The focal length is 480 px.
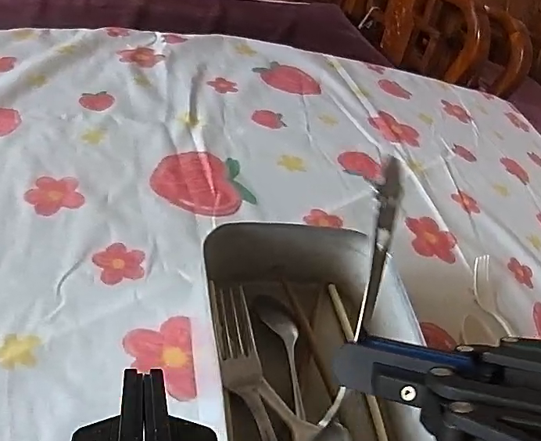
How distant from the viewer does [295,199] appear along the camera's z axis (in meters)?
0.399

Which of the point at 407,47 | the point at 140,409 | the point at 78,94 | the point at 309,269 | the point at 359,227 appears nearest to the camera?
the point at 140,409

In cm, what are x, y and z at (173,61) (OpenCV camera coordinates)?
(-10.4, -18.4, 52.6)

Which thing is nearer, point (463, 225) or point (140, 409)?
point (140, 409)

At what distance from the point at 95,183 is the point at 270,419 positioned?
0.218 meters

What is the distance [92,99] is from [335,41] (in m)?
0.743

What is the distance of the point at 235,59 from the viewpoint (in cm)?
57.2

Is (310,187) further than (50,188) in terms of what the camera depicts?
Yes

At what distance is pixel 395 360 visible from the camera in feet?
0.565

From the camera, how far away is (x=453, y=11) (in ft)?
2.833

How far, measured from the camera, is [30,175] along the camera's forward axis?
335 mm

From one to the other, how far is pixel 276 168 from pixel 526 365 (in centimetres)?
29.4

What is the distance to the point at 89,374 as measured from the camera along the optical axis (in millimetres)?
238

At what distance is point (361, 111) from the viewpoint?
1.827 ft

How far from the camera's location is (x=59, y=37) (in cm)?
51.9

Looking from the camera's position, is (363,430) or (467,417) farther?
(363,430)

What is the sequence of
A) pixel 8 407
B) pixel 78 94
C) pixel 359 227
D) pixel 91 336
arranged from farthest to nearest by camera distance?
pixel 78 94
pixel 359 227
pixel 91 336
pixel 8 407

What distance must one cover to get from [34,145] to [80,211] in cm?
9.3

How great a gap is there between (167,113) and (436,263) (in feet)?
0.914

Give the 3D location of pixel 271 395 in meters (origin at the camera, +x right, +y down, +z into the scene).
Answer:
(0.003, 0.092, 0.246)

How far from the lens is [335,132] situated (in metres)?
0.499

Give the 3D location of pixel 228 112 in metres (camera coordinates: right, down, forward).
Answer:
(-0.039, -0.107, 0.471)

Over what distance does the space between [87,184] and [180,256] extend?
9.7cm
